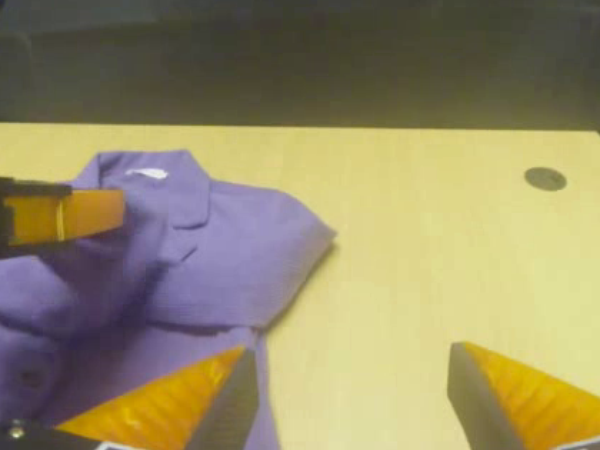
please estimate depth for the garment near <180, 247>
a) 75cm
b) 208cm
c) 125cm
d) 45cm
d)
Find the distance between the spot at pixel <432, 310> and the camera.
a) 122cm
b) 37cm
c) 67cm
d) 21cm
b)
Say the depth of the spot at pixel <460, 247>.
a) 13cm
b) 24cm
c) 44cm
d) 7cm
c)
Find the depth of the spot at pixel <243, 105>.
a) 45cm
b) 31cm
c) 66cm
c)
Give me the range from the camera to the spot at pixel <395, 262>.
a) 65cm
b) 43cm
b)
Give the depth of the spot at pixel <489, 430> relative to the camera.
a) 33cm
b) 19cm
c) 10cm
c)
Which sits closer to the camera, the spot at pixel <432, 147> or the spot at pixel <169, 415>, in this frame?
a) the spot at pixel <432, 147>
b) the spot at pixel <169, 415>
b)
